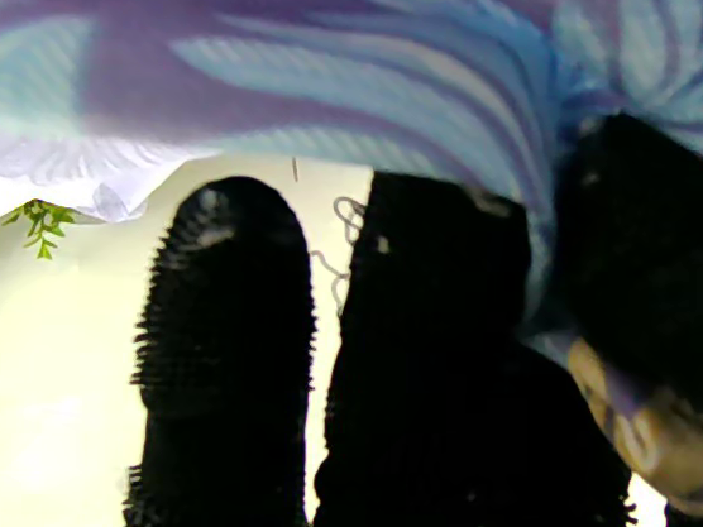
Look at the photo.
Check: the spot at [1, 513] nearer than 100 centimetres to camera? Yes.
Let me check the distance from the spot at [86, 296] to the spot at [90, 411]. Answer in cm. 9.8 centimetres.
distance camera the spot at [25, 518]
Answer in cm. 66.0 centimetres.
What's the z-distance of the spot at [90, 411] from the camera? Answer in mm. 648 millimetres.
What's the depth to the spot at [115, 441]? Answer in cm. 64.5 centimetres.
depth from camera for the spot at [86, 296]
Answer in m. 0.649 metres.
